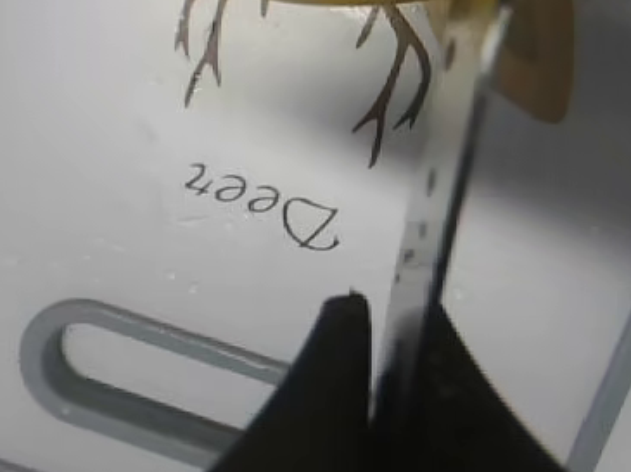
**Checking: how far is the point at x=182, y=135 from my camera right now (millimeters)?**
Roughly 240 mm from the viewpoint.

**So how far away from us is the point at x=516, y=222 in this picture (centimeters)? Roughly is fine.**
Maybe 23 cm.

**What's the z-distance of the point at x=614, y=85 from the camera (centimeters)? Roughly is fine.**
Approximately 22 cm.

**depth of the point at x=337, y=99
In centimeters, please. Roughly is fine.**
About 23 cm from the camera.

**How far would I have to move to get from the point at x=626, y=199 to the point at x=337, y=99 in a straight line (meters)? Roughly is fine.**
Roughly 0.08 m.

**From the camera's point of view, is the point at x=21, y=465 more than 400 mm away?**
No

